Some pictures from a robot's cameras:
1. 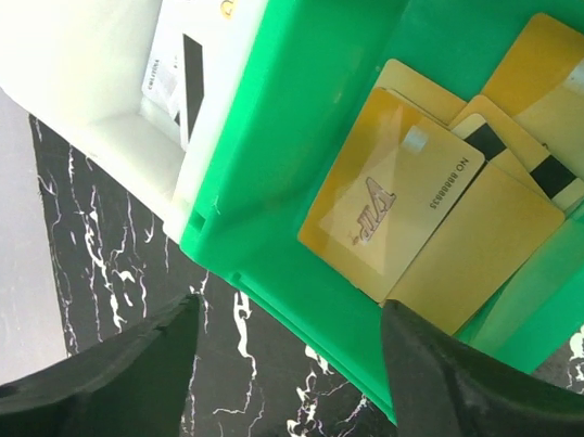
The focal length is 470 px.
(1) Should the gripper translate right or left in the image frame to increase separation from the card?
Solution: Left
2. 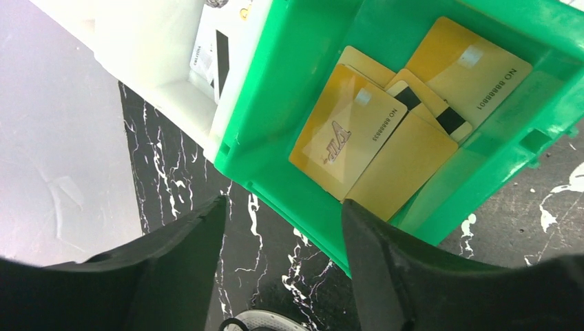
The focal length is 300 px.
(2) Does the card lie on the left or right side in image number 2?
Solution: Right
